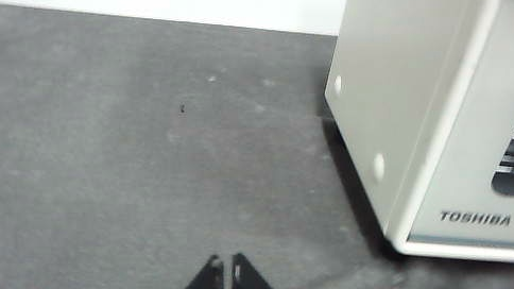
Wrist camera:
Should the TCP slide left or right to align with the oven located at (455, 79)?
Right, as far as I can tell.
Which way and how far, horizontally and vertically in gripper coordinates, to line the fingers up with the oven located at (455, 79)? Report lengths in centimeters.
Move the gripper 10.3 centimeters right and 2.5 centimeters up.
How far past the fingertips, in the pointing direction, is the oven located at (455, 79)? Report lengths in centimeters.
11.5 centimeters.
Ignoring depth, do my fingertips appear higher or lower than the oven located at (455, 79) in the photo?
The fingertips are lower in the photo.
